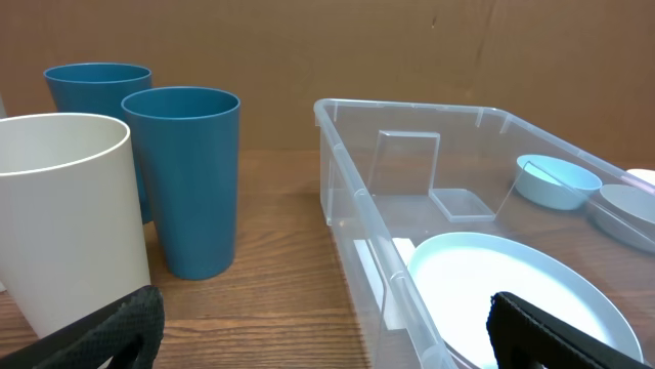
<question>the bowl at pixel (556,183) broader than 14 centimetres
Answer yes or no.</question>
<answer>No</answer>
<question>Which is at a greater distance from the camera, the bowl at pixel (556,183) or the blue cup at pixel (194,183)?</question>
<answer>bowl</answer>
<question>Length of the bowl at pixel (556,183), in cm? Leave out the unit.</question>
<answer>9.5</answer>
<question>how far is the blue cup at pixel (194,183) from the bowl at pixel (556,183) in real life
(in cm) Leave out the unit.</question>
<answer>37.8</answer>
